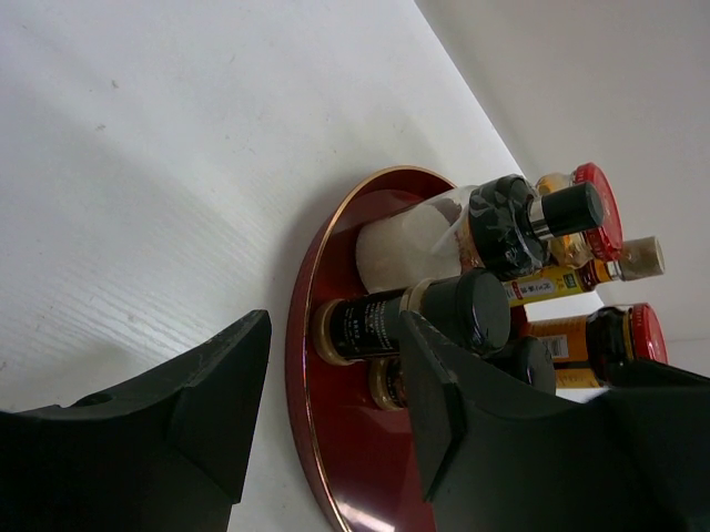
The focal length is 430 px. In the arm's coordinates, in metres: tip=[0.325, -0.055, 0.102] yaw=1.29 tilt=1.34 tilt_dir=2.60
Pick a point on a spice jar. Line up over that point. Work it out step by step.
Spice jar: at (494, 226)
Going straight down, the gripper lands at: (201, 349)
Error right in the image ≈ 0.098 m
Error up in the image ≈ 0.064 m
Image right, in the arm's axes = (cos(yaw), sin(yaw)) = (cos(1.29), sin(1.29)) = (0.277, 0.961)
Image up, in the arm's axes = (-sin(yaw), cos(yaw)) = (-0.961, 0.277)
Move = error right × image right + error up × image up = 0.098 × (0.277, 0.961) + 0.064 × (-0.961, 0.277) = (-0.034, 0.112) m
Goal = tip + move = (0.325, -0.055) + (-0.034, 0.112) = (0.291, 0.057) m
Distance to move = √((-0.034)² + 0.112²) = 0.117 m
Lined up before moving (within 0.02 m)? 0.117 ≥ 0.02, so no
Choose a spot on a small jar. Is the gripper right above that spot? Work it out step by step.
Small jar: at (592, 346)
Going straight down, the gripper lands at: (201, 349)
Error right in the image ≈ 0.253 m
Error up in the image ≈ 0.021 m
Image right, in the arm's axes = (cos(yaw), sin(yaw)) = (cos(1.29), sin(1.29)) = (0.277, 0.961)
Image up, in the arm's axes = (-sin(yaw), cos(yaw)) = (-0.961, 0.277)
Move = error right × image right + error up × image up = 0.253 × (0.277, 0.961) + 0.021 × (-0.961, 0.277) = (0.050, 0.249) m
Goal = tip + move = (0.325, -0.055) + (0.050, 0.249) = (0.375, 0.194) m
Distance to move = √(0.050² + 0.249²) = 0.254 m
Lined up (within 0.02 m)? 0.254 ≥ 0.02, so no
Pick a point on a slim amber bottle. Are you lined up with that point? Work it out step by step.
Slim amber bottle: at (639, 261)
Going straight down, the gripper lands at: (201, 349)
Error right in the image ≈ 0.236 m
Error up in the image ≈ 0.072 m
Image right, in the arm's axes = (cos(yaw), sin(yaw)) = (cos(1.29), sin(1.29)) = (0.277, 0.961)
Image up, in the arm's axes = (-sin(yaw), cos(yaw)) = (-0.961, 0.277)
Move = error right × image right + error up × image up = 0.236 × (0.277, 0.961) + 0.072 × (-0.961, 0.277) = (-0.004, 0.247) m
Goal = tip + move = (0.325, -0.055) + (-0.004, 0.247) = (0.321, 0.192) m
Distance to move = √((-0.004)² + 0.247²) = 0.247 m
Lined up (within 0.02 m)? 0.247 ≥ 0.02, so no
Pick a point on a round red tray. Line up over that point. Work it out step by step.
Round red tray: at (356, 448)
Going straight down, the gripper lands at: (201, 349)
Error right in the image ≈ 0.107 m
Error up in the image ≈ -0.047 m
Image right, in the arm's axes = (cos(yaw), sin(yaw)) = (cos(1.29), sin(1.29)) = (0.277, 0.961)
Image up, in the arm's axes = (-sin(yaw), cos(yaw)) = (-0.961, 0.277)
Move = error right × image right + error up × image up = 0.107 × (0.277, 0.961) + (-0.047) × (-0.961, 0.277) = (0.075, 0.090) m
Goal = tip + move = (0.325, -0.055) + (0.075, 0.090) = (0.400, 0.035) m
Distance to move = √(0.075² + 0.090²) = 0.117 m
Lined up before moving (within 0.02 m)? 0.117 ≥ 0.02, so no
